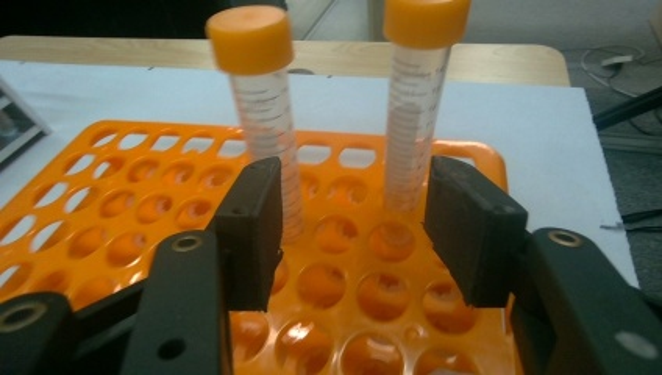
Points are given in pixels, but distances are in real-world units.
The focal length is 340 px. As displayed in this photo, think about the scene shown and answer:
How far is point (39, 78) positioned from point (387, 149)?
44.7 cm

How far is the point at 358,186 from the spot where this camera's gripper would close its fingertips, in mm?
41

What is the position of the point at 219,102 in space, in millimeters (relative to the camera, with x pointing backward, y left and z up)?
(-301, 99, 75)

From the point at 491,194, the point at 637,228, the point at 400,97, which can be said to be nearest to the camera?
the point at 491,194

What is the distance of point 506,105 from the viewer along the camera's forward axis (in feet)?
0.805

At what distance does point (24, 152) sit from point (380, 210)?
0.322 meters

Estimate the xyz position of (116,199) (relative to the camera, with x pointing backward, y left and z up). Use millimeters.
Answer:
(-169, 107, -6)

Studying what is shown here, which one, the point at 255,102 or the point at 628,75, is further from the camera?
the point at 628,75

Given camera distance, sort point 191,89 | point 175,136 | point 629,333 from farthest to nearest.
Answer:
point 191,89, point 175,136, point 629,333

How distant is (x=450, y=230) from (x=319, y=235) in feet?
0.202

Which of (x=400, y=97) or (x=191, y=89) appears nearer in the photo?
(x=400, y=97)

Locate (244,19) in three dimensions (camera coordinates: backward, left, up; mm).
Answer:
(-84, 21, 42)

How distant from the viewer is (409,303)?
0.377 ft

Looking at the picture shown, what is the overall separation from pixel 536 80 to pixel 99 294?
341 millimetres

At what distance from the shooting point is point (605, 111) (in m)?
1.070

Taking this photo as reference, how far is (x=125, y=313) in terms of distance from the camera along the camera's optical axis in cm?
6.7

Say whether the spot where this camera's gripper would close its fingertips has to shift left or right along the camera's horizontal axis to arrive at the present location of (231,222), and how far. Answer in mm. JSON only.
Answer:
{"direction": "left", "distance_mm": 30}

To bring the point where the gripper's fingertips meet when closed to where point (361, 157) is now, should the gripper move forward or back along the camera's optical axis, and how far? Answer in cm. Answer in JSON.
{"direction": "forward", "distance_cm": 6.3}

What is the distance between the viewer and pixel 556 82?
0.289 metres

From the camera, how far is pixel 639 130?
3.654 feet

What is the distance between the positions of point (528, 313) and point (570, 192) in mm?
155

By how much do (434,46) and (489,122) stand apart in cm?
17.3

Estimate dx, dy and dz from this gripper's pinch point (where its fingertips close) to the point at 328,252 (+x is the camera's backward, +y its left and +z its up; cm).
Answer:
(-2.0, 1.0, -1.9)

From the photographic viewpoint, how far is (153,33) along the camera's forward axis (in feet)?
4.218

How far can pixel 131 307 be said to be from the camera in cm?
6.8

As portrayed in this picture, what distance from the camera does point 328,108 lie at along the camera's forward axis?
0.273m

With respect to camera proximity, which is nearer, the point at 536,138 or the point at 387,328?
the point at 387,328
